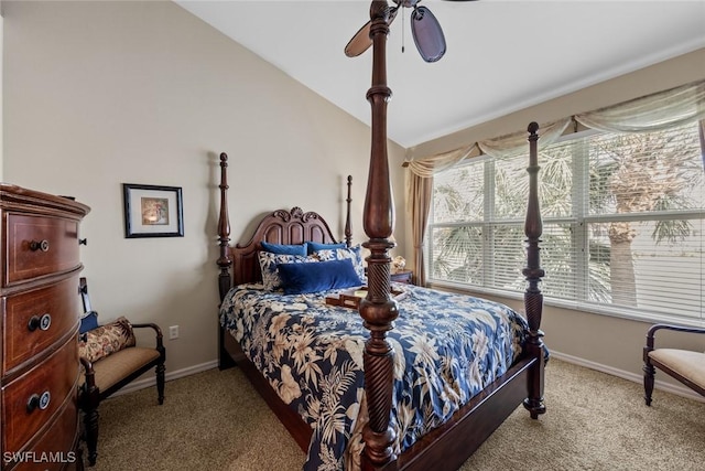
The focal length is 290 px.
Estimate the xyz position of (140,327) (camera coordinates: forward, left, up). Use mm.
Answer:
(2086, 1528, -659)

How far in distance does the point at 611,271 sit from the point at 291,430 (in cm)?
287

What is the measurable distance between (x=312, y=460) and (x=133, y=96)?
9.18 ft

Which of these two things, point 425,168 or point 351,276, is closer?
point 351,276

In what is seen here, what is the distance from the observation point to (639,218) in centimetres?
238

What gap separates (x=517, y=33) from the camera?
2.20m

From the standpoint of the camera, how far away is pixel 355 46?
2.02m

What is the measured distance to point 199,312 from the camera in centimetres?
263

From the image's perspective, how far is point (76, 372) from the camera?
1149 millimetres

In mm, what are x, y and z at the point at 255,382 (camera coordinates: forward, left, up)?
(2033, 685, -1029)

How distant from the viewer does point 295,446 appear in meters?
1.68

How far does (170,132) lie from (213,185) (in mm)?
535

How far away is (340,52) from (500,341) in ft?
8.94

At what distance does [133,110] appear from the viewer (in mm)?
2303

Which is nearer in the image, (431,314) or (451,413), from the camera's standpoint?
(451,413)

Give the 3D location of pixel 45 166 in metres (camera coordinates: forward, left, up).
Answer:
(1.97, 2.09, 0.47)

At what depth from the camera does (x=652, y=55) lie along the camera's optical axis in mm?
2240

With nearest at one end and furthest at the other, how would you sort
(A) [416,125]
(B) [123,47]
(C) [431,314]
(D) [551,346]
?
(C) [431,314] → (B) [123,47] → (D) [551,346] → (A) [416,125]

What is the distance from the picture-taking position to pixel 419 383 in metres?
1.23

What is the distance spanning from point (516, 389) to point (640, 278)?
163cm

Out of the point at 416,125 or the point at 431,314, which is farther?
the point at 416,125

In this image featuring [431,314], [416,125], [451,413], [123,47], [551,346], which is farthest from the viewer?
[416,125]

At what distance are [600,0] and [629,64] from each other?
81 cm
